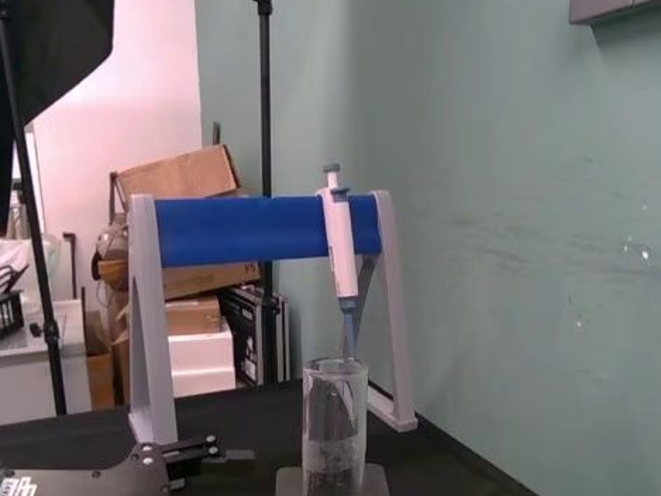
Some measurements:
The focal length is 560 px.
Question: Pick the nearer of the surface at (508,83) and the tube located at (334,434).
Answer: The tube located at (334,434).

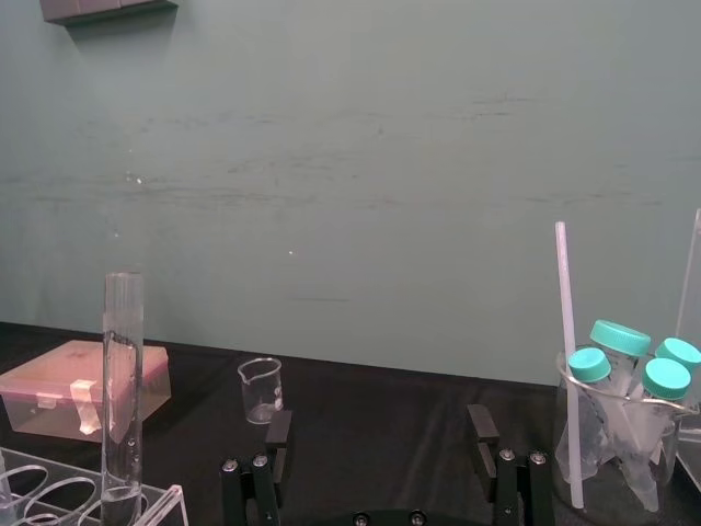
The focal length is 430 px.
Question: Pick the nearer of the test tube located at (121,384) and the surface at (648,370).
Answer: The test tube located at (121,384).

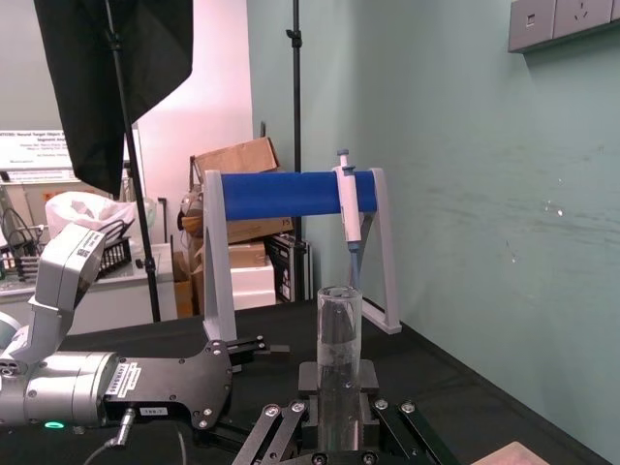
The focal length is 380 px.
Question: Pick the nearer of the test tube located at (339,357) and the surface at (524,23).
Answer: The test tube located at (339,357).

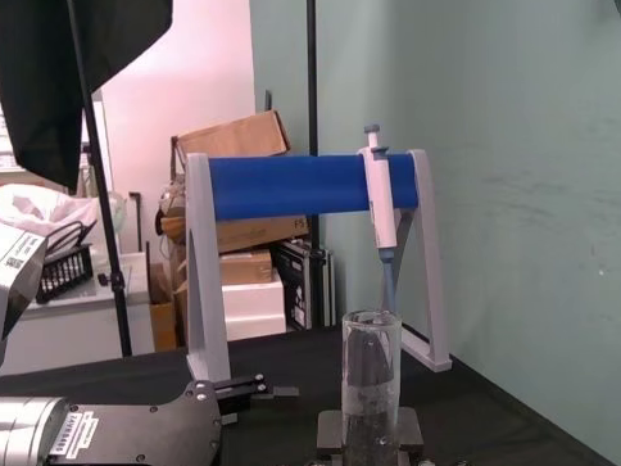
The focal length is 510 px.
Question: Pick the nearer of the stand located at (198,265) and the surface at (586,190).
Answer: The stand located at (198,265).

